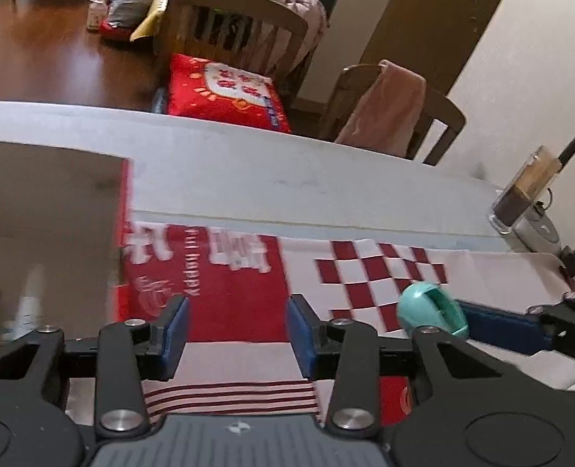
Q1. Along the viewing direction, how far away is the red-and-white checked cloth located at (380, 274)?
A1. 45.6cm

Q2. Let me know the depth of the surface at (181, 191).
A2. 43.5cm

Q3. Locate a white table and estimate the distance from the camera (cm).
A3. (295, 174), 54.2cm

